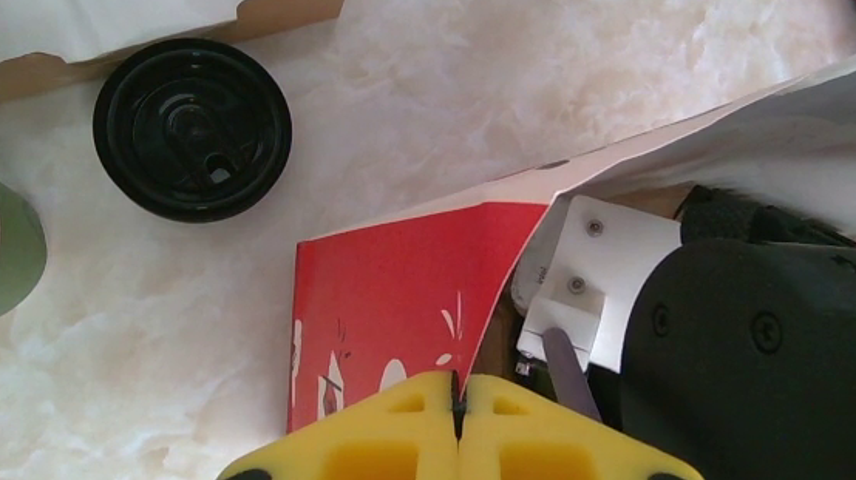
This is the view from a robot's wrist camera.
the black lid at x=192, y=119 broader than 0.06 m Yep
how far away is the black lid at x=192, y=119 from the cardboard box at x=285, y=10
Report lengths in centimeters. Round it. Around 7 cm, point to point.
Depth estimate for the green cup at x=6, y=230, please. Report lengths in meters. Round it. Somewhere near 0.22 m.
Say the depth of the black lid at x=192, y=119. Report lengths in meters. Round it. It's about 0.31 m away.
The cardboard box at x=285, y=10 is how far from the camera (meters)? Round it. Somewhere near 0.32 m.
